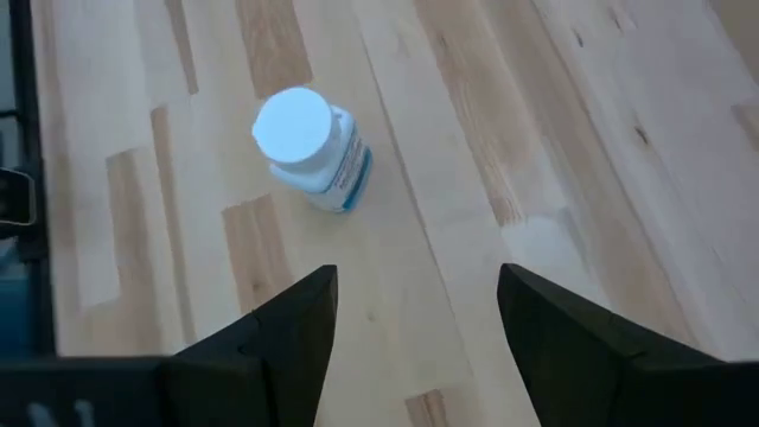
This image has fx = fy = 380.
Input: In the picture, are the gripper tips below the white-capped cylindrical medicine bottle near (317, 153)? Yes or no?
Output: Yes
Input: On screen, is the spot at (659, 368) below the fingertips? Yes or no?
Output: Yes
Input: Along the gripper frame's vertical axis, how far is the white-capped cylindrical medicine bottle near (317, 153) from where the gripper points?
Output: Up by 0.8in
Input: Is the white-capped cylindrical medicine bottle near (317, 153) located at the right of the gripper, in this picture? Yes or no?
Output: No
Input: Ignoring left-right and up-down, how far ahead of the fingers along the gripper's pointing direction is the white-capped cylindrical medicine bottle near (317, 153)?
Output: 3.3in
